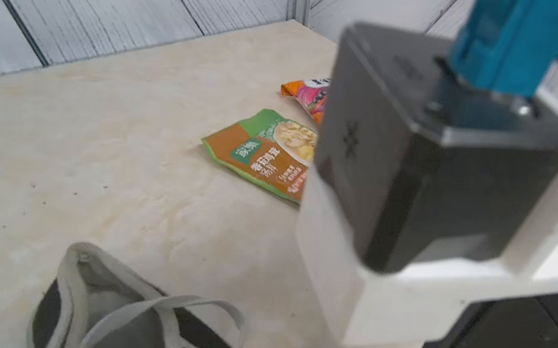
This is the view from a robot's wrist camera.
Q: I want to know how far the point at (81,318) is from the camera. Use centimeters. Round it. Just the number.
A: 22
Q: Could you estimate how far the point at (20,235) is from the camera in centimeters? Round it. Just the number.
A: 34
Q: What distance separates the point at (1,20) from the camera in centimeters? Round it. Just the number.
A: 54
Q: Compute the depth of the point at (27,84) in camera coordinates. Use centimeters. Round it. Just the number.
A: 50
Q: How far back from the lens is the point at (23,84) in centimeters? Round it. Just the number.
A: 50
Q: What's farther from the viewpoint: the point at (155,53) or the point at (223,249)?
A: point at (155,53)
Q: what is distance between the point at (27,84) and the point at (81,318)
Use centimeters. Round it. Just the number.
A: 36
